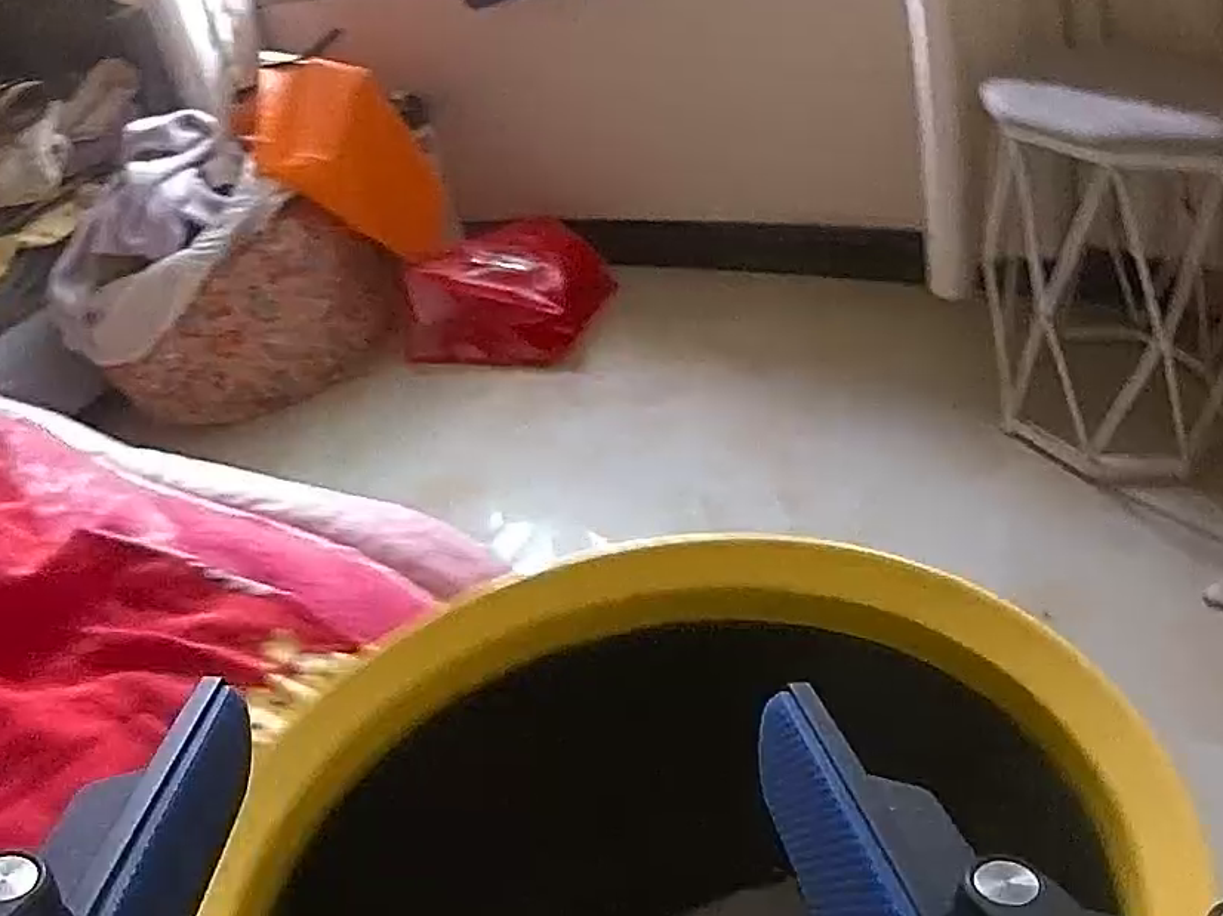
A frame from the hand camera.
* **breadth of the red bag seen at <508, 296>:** 0.369 metres
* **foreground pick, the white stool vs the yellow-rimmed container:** the yellow-rimmed container
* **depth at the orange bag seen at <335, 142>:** 1.467 metres
